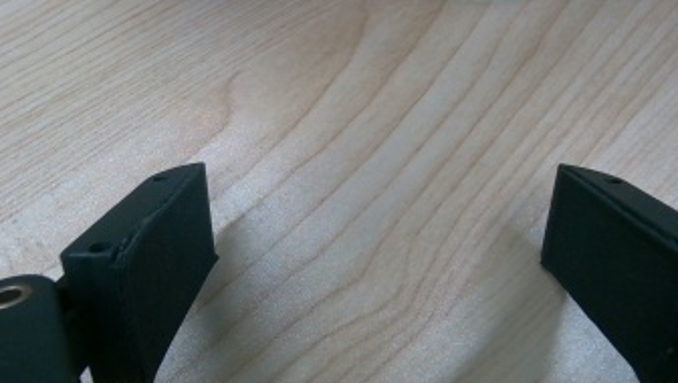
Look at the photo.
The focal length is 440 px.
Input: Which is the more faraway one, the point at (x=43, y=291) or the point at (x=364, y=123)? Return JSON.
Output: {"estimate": "point at (x=364, y=123)"}
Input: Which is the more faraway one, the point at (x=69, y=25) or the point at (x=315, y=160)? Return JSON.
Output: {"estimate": "point at (x=69, y=25)"}
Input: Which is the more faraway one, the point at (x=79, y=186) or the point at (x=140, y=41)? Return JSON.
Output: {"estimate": "point at (x=140, y=41)"}
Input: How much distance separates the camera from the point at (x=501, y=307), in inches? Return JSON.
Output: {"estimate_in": 3.8}
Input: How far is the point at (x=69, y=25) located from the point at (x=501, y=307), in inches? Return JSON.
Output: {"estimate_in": 5.8}
